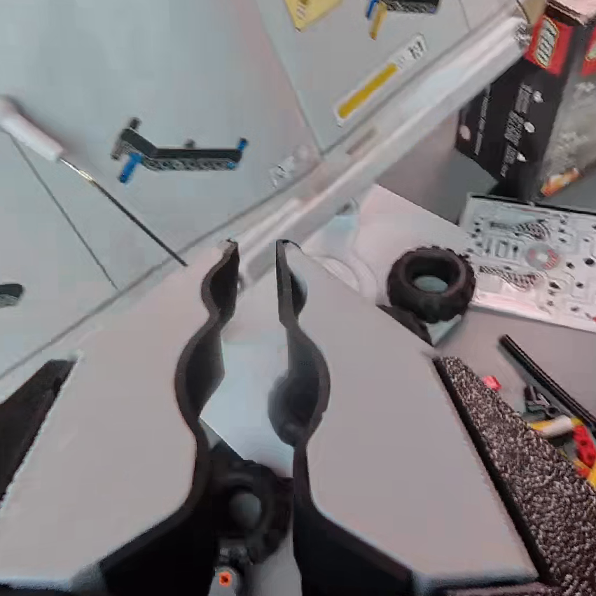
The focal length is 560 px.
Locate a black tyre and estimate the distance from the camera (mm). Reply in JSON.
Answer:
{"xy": [245, 508], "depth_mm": 299}

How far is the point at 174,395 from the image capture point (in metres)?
0.087

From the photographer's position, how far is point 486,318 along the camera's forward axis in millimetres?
375

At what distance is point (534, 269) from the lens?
39.3 centimetres

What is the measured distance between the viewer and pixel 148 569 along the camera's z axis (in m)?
0.065

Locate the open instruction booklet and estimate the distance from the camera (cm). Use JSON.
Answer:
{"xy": [106, 45], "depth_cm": 17.3}

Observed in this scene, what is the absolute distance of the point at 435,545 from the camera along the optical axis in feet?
0.221

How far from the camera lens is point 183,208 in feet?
0.655
